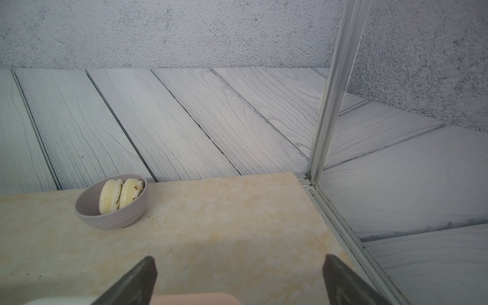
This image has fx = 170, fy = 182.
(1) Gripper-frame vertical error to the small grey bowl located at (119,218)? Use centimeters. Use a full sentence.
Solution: The TCP, moving up or down in the gripper frame to center on the small grey bowl located at (119,218), needs to go 12.0 cm down.
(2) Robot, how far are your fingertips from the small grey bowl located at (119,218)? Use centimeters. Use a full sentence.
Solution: The straight-line distance between the gripper tips and the small grey bowl is 28.0 cm.
